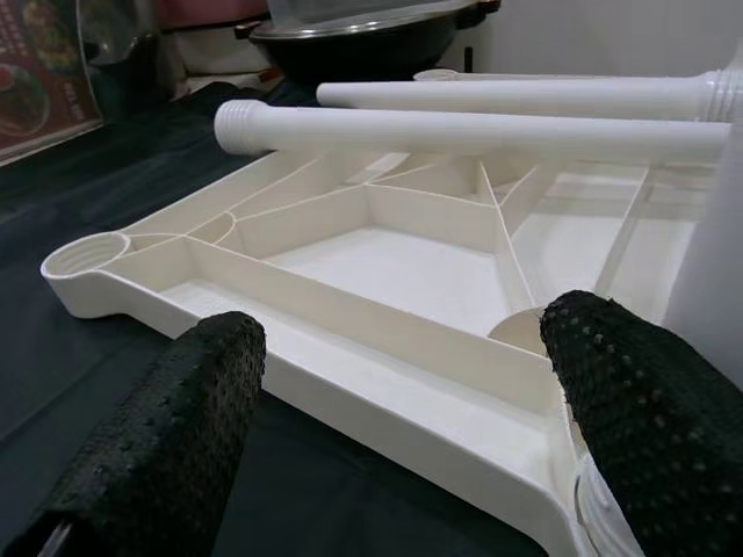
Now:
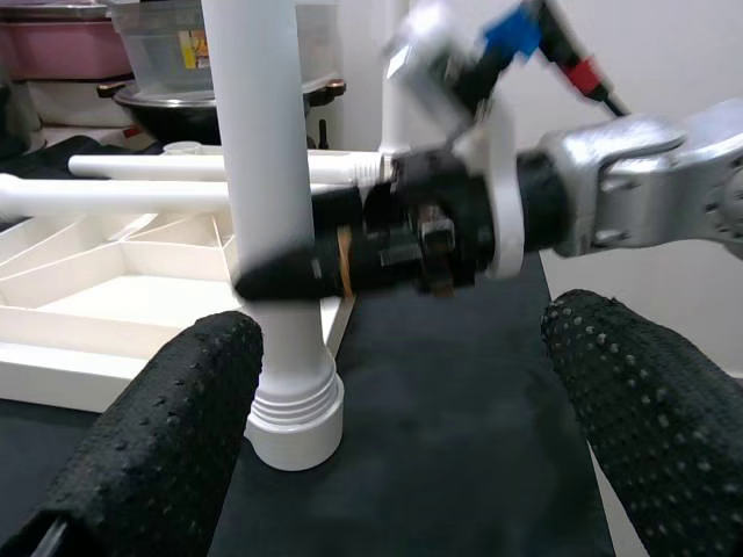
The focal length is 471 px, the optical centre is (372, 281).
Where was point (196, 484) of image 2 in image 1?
on the gripper
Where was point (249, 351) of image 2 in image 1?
on the gripper
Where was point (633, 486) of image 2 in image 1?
on the gripper
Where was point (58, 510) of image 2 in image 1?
on the gripper
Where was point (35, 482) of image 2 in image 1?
hidden
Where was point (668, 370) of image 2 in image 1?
on the gripper
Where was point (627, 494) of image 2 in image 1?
on the gripper
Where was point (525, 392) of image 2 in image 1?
out of view
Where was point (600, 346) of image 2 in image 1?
on the gripper
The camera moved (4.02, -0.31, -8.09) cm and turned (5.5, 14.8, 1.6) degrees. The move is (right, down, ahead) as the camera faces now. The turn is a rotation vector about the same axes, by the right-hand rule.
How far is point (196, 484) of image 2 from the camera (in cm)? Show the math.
Same point in image 1: it moves with the camera, so can't triangulate
Depth ≈ 6.6 cm
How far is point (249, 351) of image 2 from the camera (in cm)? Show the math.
Same point in image 1: it moves with the camera, so can't triangulate
Depth ≈ 9.1 cm
